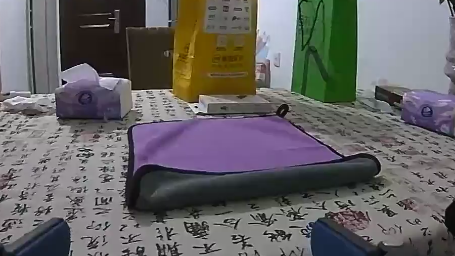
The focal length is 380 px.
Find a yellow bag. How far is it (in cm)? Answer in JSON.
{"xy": [217, 18], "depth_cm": 80.9}
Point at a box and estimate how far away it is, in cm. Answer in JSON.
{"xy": [442, 114], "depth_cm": 60.6}
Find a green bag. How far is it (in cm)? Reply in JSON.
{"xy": [324, 68], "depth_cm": 88.1}
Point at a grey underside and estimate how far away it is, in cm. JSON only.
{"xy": [164, 189], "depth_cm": 37.0}
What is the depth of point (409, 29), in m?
1.077
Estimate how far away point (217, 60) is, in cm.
84.3
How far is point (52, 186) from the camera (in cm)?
41.3
